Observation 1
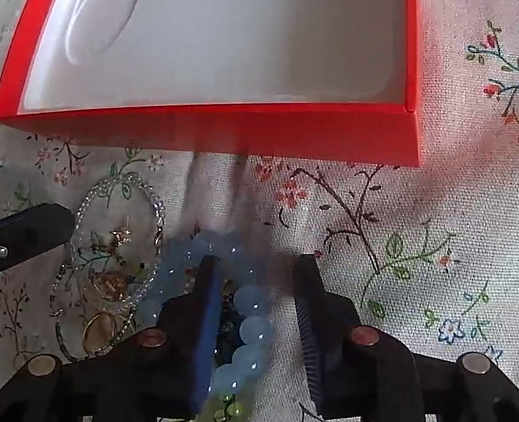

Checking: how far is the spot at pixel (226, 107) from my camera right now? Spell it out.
eight centimetres
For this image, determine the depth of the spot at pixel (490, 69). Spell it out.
eleven centimetres
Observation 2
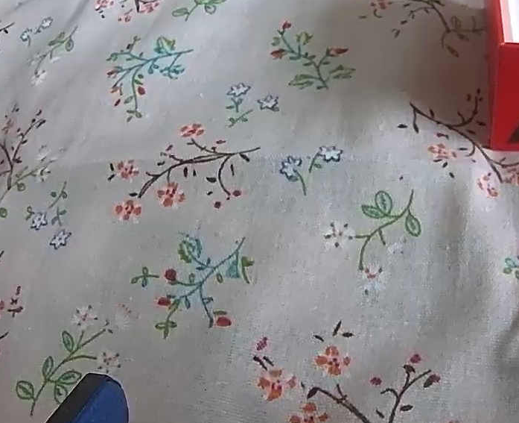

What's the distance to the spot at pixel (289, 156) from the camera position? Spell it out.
twenty-one centimetres
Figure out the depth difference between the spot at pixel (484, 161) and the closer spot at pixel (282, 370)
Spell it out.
three centimetres
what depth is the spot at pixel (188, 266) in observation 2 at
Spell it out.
twenty centimetres
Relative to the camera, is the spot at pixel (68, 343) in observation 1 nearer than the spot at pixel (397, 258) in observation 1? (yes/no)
no
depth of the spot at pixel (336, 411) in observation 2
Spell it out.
sixteen centimetres
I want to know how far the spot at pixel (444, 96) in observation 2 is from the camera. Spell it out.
twenty-two centimetres
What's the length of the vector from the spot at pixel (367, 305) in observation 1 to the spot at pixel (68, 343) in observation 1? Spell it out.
fifteen centimetres
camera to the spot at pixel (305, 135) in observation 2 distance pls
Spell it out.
twenty-two centimetres
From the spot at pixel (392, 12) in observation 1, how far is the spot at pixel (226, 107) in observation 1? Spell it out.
five centimetres
